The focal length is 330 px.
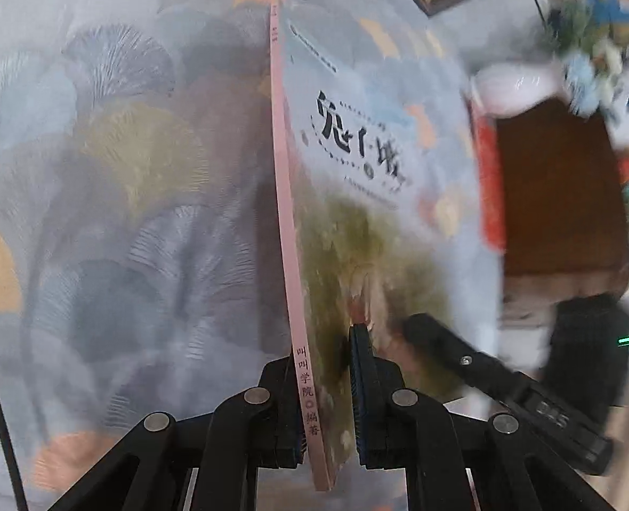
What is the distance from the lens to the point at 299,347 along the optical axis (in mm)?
91

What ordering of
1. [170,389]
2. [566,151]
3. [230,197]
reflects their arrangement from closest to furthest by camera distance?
[170,389]
[230,197]
[566,151]

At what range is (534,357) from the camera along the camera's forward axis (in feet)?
4.383

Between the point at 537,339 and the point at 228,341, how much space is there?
1.690 metres

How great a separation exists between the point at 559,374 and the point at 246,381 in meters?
0.192

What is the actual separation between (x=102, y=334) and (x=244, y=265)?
70 mm

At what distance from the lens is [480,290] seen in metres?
0.372

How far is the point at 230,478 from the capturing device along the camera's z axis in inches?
2.04

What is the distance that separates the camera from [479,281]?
36.6 cm

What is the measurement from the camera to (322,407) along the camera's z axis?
8.5 centimetres

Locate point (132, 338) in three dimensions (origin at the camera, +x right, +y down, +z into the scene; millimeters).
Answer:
(-68, 31, 107)

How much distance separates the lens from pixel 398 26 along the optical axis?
0.912ft

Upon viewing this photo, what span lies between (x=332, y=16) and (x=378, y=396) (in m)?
0.247

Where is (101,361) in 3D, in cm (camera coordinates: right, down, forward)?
(-7.8, 3.9, 9.7)

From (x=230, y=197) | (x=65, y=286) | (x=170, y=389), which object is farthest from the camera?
(x=230, y=197)

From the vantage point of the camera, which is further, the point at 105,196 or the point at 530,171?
the point at 530,171

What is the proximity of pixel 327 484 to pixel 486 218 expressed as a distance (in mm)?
417

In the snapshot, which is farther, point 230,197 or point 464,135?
point 464,135

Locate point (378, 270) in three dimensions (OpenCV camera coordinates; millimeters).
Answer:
(37, 9, 188)

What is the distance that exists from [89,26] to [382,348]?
21.0 cm

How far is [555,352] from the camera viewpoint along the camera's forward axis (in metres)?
0.176

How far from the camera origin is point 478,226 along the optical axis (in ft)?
1.229
